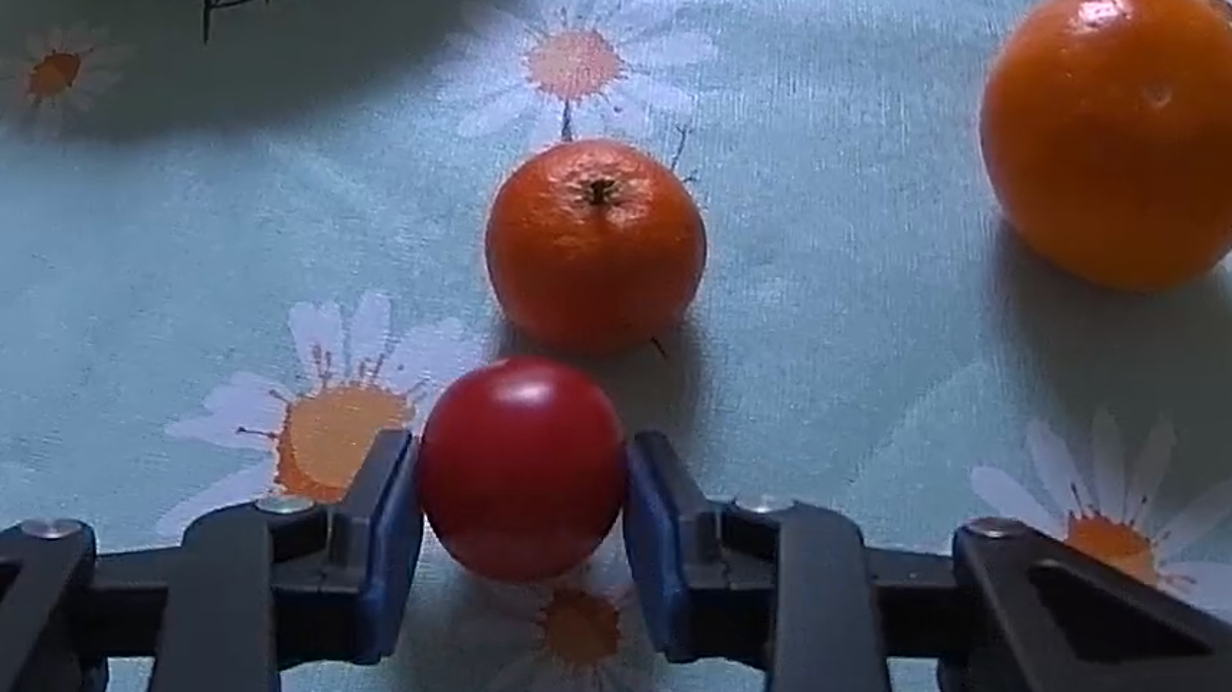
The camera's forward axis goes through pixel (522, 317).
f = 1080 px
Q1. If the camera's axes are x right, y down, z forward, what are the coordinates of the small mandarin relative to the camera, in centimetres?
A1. (1.3, 0.7, 17.4)

